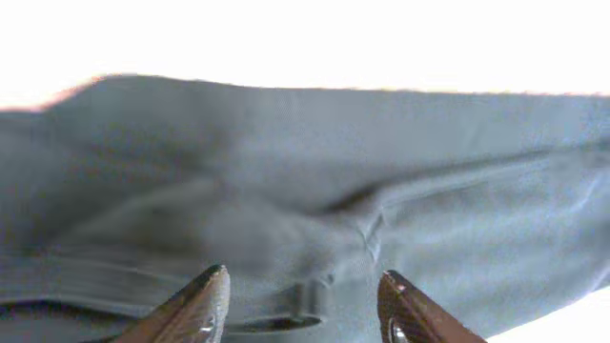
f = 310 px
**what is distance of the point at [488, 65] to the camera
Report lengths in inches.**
9.5 inches

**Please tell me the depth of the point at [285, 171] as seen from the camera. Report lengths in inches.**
7.3 inches

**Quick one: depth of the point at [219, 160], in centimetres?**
17.3 centimetres

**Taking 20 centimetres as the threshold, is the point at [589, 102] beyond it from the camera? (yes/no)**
yes

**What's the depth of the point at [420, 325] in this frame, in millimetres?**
64 millimetres

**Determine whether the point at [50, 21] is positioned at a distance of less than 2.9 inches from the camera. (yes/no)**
no

